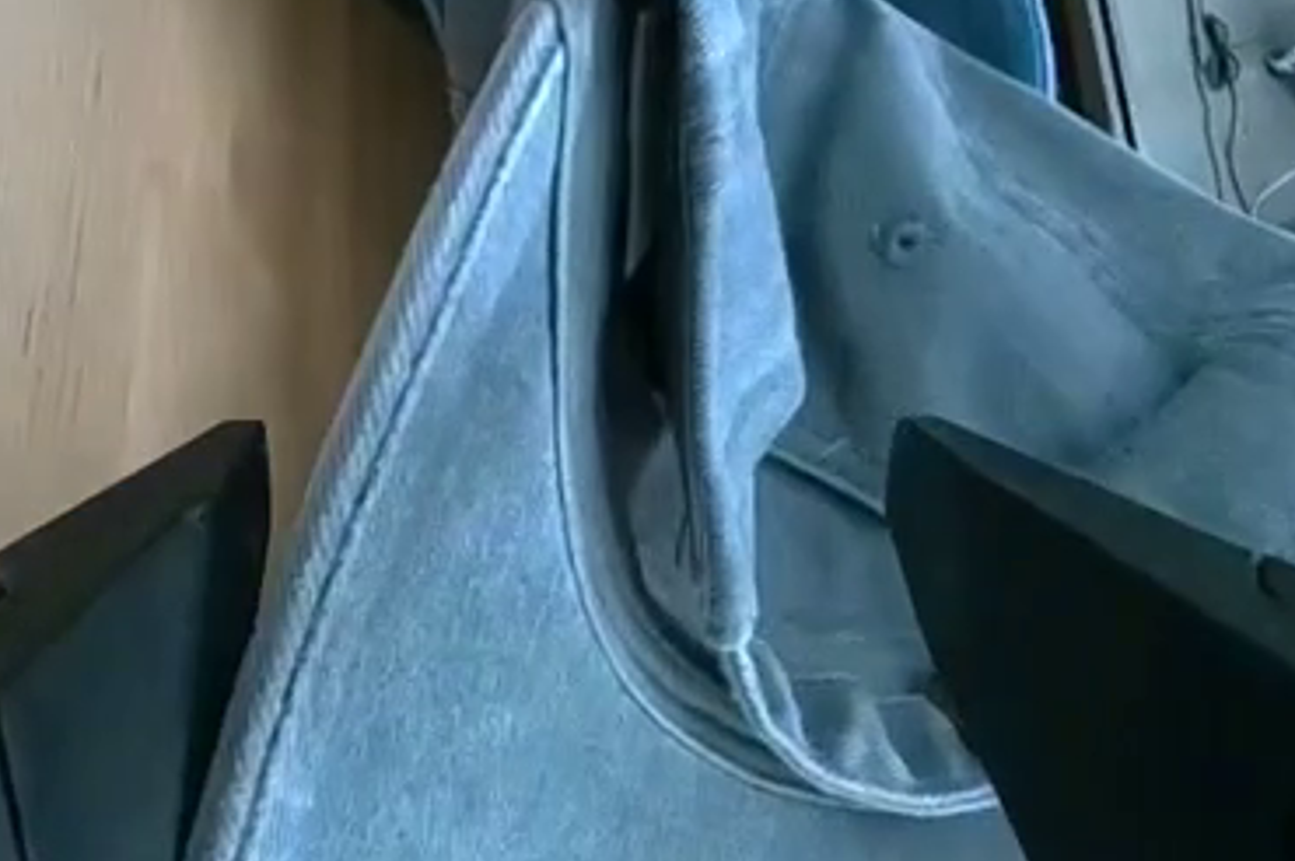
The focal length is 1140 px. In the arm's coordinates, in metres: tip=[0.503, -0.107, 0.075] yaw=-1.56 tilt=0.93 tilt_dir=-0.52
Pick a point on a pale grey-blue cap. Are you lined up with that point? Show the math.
Pale grey-blue cap: at (890, 302)
Where the gripper would land if lowered straight down: (546, 483)
Offset right in the image ≈ 0.089 m
Offset up in the image ≈ 0.047 m
Image right, in the arm's axes = (cos(yaw), sin(yaw)) = (cos(-1.56), sin(-1.56)) = (0.011, -1.000)
Image up, in the arm's axes = (-sin(yaw), cos(yaw)) = (1.000, 0.011)
Move = offset right × image right + offset up × image up = 0.089 × (0.011, -1.000) + 0.047 × (1.000, 0.011) = (0.048, -0.088) m
Target = tip + move = (0.503, -0.107) + (0.048, -0.088) = (0.551, -0.195) m
Distance to move = √(0.048² + (-0.088)²) = 0.100 m
Lined up (within 0.02 m)? 0.100 ≥ 0.02, so no
